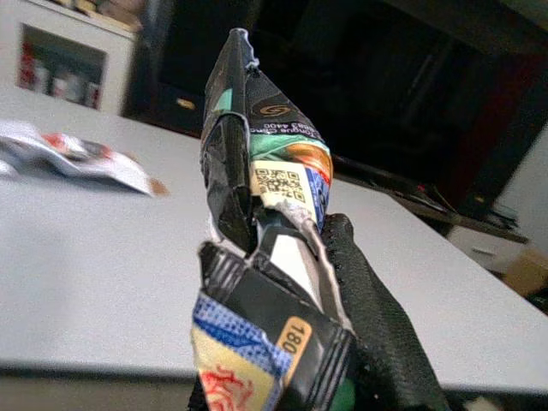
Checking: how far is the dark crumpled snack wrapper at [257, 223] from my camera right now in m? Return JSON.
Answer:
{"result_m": 0.065}
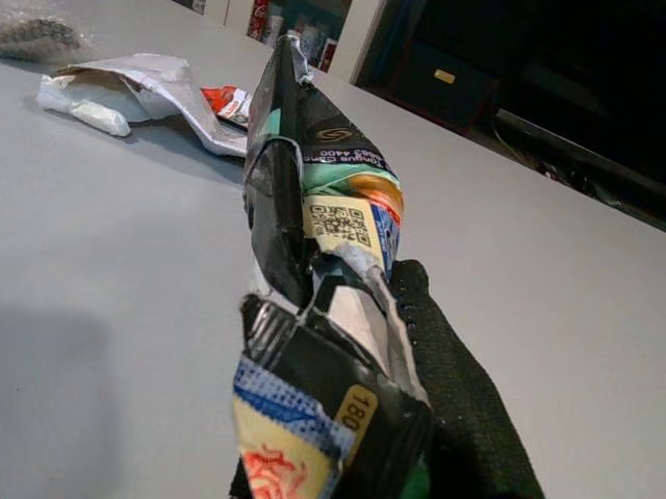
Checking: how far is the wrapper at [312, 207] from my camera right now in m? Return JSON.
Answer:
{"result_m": 0.077}
